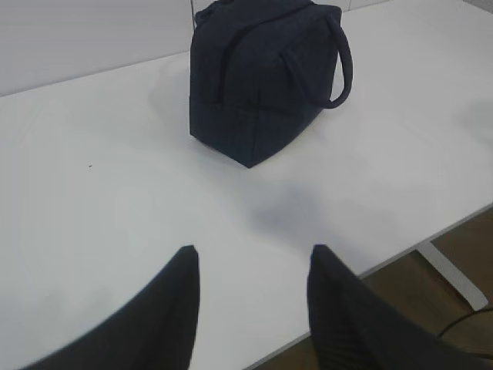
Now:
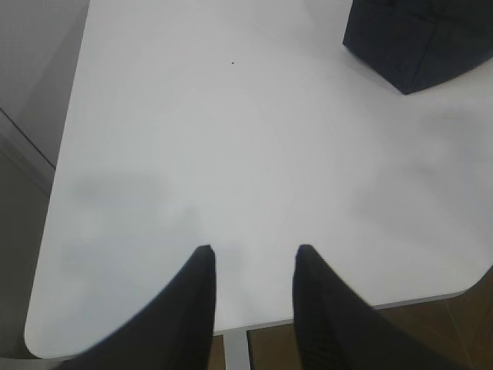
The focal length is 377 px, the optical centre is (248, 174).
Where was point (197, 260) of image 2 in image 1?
on the gripper
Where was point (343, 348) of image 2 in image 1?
on the gripper
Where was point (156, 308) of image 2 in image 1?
on the gripper
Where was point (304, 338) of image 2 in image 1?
on the gripper
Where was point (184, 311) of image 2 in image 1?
on the gripper
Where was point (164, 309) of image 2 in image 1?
on the gripper
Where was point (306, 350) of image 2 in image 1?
on the gripper
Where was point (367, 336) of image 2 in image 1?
on the gripper
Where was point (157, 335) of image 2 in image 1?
on the gripper
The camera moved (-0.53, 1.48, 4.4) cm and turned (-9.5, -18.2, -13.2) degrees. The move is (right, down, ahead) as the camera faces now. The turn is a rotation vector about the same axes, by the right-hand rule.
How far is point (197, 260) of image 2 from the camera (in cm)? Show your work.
Match in image 1: it moves with the camera, so can't triangulate
Depth by eye ≈ 10.7 cm
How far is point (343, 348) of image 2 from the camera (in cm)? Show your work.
Match in image 1: it moves with the camera, so can't triangulate
Depth by eye ≈ 6.8 cm
